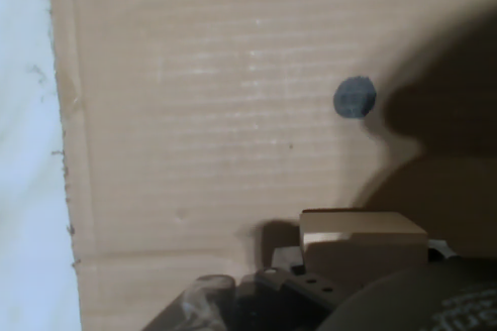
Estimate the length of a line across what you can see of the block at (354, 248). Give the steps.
Real size ~ 4.5 cm
Opposite edges: (301, 248), (427, 248)
Size in pixels = 427 - 301 = 126 px
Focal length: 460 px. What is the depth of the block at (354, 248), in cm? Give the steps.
Distance = focal length * real size / size in pixels = 460 * 4.5 / 126 = 16.4 cm
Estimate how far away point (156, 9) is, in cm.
23.9
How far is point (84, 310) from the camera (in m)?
0.257
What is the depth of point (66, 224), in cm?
25.4
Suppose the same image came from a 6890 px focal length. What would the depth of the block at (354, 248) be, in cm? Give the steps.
Distance = focal length * real size / size in pixels = 6890 * 4.5 / 126 = 246.1 cm
